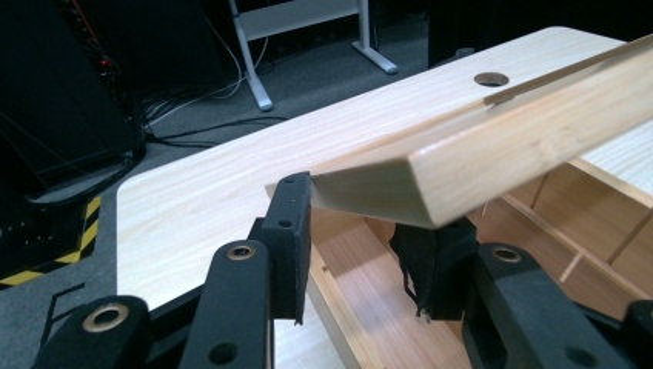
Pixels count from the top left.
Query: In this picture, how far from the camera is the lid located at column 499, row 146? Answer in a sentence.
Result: In this image, the depth of the lid located at column 499, row 146 is roughly 6 cm.
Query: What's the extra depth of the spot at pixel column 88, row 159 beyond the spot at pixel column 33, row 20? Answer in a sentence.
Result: Relative to the spot at pixel column 33, row 20, the spot at pixel column 88, row 159 is further back by 33 cm.
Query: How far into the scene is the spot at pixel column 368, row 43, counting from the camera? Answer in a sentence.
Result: Measured from the camera, the spot at pixel column 368, row 43 is 215 cm away.
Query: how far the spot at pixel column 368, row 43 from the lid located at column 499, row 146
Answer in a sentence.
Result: distance from the spot at pixel column 368, row 43 to the lid located at column 499, row 146 is roughly 229 cm
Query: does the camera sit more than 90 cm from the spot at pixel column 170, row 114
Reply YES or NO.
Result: YES
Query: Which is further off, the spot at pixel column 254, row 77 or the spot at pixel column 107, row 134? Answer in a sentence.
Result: Looking at the spot at pixel column 254, row 77 and the spot at pixel column 107, row 134, the one further back is the spot at pixel column 254, row 77.
